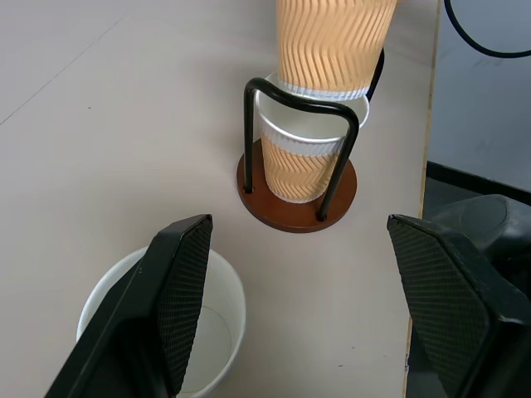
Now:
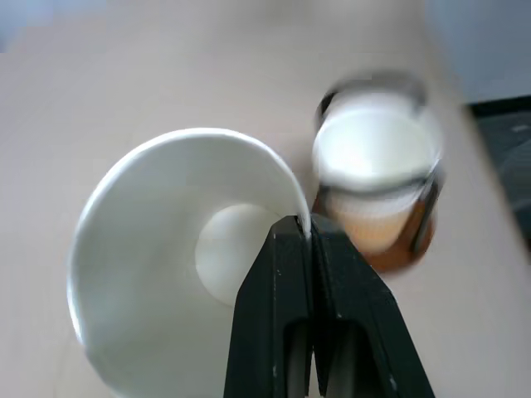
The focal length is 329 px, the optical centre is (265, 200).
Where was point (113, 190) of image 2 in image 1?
moved
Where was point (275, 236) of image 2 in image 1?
on the gripper
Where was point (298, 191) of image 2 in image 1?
moved
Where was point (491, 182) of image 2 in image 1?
[413, 201]
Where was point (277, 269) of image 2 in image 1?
on the gripper
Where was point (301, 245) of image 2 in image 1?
on the gripper
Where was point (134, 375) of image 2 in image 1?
out of view
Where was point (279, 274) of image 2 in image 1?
on the gripper
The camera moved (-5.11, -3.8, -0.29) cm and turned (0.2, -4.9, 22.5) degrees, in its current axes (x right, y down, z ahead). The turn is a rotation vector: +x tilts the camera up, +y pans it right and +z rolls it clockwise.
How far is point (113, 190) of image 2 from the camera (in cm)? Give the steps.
Match in image 1: it moved, so can't triangulate
Depth ≈ 8.4 cm
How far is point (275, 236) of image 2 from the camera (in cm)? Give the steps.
Match in image 1: it moves with the camera, so can't triangulate
Depth ≈ 7.6 cm
